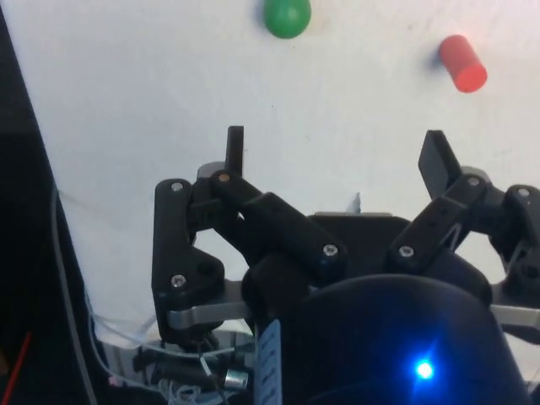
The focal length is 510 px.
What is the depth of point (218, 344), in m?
0.879
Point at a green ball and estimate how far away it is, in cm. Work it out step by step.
Position in the image: (288, 17)
Endpoints: (264, 19), (310, 19)
Size in pixels = 310 - 264 = 46 px
Actual size ≈ 4.0 cm
Depth = focal length * actual size / size in pixels = 510 * 4.0 / 46 = 44.3 cm
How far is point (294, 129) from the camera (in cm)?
57.5
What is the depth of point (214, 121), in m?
0.568
